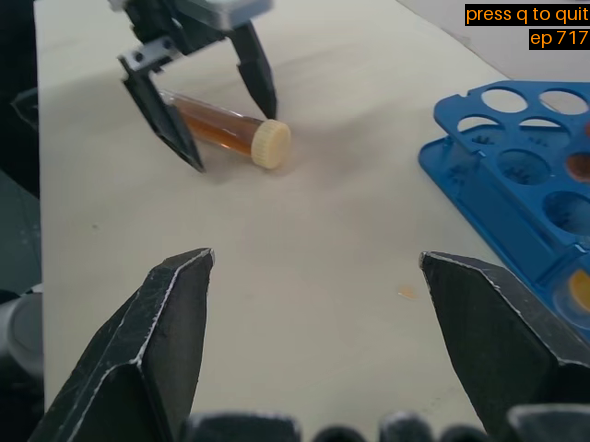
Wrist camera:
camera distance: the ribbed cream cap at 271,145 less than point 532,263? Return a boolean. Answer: false
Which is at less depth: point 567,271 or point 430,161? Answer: point 567,271
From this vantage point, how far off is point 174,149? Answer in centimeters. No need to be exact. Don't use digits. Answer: twenty-six centimetres
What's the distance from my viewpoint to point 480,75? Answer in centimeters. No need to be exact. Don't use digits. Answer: thirty-four centimetres
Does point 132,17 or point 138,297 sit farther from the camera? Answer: point 132,17
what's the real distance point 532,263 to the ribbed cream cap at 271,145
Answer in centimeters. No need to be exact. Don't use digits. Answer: seventeen centimetres
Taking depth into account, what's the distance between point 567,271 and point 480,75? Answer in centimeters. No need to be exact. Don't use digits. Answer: twenty-three centimetres
